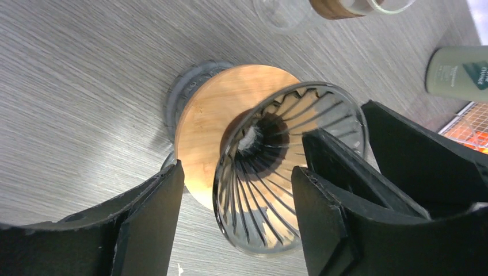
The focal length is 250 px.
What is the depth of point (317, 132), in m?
0.14
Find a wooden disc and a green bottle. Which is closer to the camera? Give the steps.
Wooden disc: at (234, 91), depth ≈ 17.2 cm
Green bottle: at (456, 77), depth ≈ 40.1 cm
Depths: 17.2 < 40.1
Answer: wooden disc
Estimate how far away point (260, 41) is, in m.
0.28
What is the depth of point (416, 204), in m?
0.12
